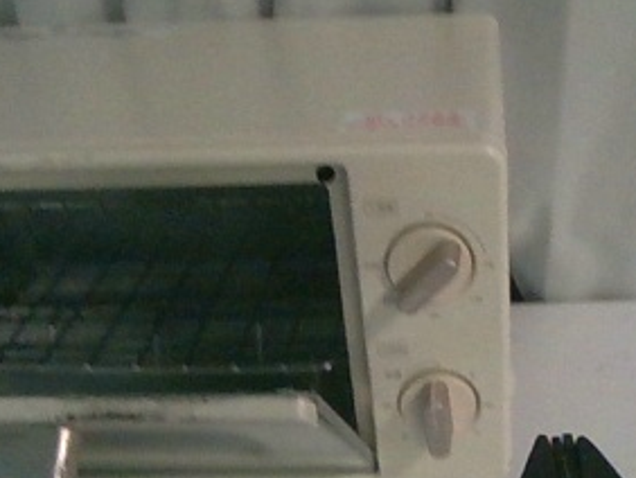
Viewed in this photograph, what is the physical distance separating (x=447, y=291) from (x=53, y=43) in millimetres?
276

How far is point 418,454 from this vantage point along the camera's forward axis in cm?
41.9

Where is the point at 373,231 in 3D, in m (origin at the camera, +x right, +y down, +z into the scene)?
(0.023, -0.003, 0.373)

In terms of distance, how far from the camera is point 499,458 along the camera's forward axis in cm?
41.1

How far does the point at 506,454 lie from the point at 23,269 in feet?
1.07

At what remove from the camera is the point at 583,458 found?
90 millimetres

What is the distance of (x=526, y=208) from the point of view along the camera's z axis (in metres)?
0.56

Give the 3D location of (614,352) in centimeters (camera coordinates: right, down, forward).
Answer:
(18.6, 7.2, 54.4)

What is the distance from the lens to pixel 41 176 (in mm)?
383

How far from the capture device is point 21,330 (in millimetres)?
555

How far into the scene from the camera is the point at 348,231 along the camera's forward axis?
14.86 inches

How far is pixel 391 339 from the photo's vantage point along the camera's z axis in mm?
395

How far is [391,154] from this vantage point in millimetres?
357

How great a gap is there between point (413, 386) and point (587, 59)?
0.23 meters

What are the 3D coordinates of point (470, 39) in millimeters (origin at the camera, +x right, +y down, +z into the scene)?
(81, -106, 471)
